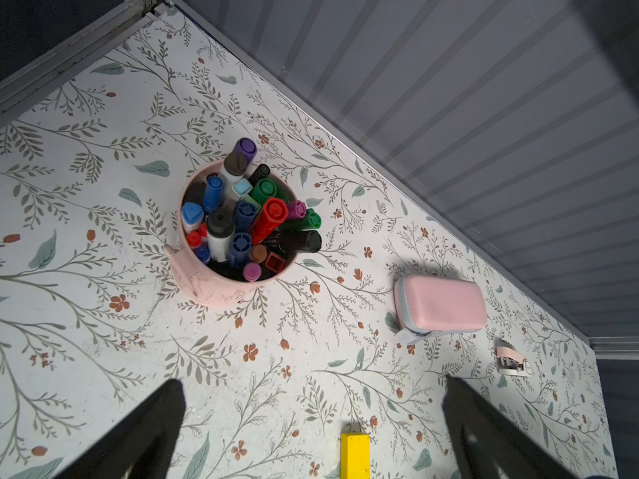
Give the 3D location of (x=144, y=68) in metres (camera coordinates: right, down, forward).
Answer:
(-0.204, -0.185, 0.305)

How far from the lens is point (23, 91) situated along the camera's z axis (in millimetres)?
280

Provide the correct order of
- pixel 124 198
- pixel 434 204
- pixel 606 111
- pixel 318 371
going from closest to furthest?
pixel 124 198 → pixel 318 371 → pixel 606 111 → pixel 434 204

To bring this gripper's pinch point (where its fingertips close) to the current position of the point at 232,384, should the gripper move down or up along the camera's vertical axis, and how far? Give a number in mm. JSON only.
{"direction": "down", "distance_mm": 81}

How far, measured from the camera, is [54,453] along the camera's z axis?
184 millimetres

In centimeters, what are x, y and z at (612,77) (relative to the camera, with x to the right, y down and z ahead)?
(33.1, -17.2, 31.2)

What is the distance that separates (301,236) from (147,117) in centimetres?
24.3

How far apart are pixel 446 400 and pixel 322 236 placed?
0.277 meters

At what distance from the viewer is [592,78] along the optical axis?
0.318 meters

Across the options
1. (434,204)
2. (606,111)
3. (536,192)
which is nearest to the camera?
(606,111)

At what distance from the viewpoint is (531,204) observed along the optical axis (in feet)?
1.551

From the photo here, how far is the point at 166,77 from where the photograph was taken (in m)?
0.317

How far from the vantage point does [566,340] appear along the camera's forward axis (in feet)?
2.042

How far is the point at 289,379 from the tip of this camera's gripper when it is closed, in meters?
0.211

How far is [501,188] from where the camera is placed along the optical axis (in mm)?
468

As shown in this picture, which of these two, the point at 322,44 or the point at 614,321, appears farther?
the point at 614,321

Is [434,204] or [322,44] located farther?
[434,204]

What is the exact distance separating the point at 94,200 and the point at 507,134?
51.7cm

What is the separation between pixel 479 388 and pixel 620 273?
37.2 cm

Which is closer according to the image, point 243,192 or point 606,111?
point 243,192

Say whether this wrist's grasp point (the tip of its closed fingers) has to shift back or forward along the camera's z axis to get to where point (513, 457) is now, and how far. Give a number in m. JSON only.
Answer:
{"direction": "back", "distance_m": 0.031}

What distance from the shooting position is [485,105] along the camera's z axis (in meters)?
0.376

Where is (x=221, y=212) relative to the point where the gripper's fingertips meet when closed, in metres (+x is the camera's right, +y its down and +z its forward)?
(-0.052, -0.065, 0.052)

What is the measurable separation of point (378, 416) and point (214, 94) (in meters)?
0.429

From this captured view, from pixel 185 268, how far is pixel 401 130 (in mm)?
394

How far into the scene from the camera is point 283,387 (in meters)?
0.278

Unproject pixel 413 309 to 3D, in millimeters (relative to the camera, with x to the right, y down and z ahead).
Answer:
(124, 87, 358)
